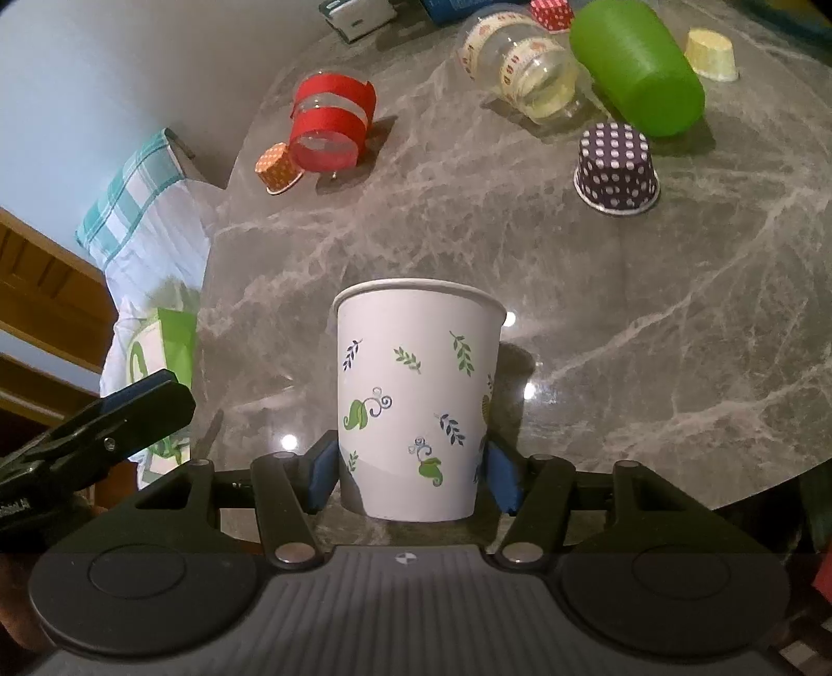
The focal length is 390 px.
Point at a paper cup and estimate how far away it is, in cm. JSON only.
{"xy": [419, 401], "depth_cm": 11.5}
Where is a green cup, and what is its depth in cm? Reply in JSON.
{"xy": [637, 65], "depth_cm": 14.1}
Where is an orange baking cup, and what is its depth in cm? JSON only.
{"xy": [276, 167], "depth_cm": 30.1}
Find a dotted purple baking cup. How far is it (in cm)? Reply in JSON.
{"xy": [616, 172], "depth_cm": 15.5}
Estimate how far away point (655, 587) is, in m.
0.04
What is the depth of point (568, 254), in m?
0.18
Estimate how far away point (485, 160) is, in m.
0.23
